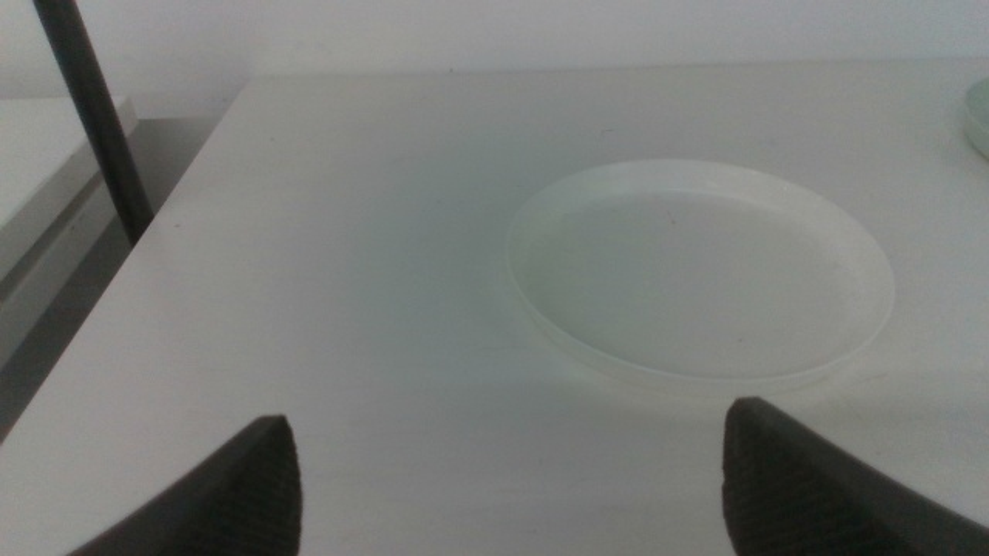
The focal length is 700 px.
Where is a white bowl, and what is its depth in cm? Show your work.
Pixel: (703, 280)
Opposite edges: (507, 232), (889, 316)
Apparent span = sqrt((889 - 507)^2 + (316 - 232)^2) = 391 px
Actual span ≈ 19.2 cm
Depth = focal length * actual span / apparent span = 700 * 19.2 / 391 = 34.4 cm
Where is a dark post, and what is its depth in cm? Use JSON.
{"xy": [95, 108], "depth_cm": 38.2}
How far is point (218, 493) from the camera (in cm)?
9.0
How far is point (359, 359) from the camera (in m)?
0.328
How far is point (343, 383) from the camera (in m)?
0.316
